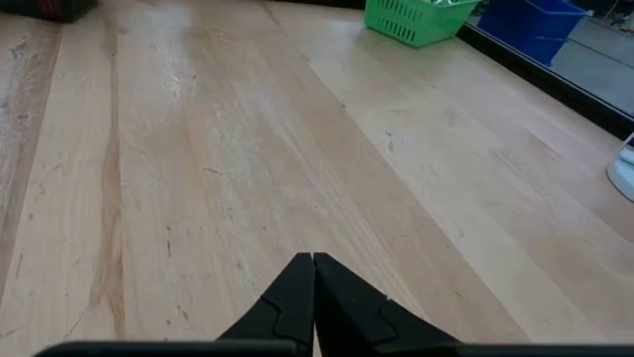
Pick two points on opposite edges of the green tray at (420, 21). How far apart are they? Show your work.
True span ≈ 14.2 cm
Edges: (365, 23), (462, 23)
Span in the image = 462 − 365 = 97 px
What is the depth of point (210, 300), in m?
0.169
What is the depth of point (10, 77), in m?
0.274
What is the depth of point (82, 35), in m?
0.347
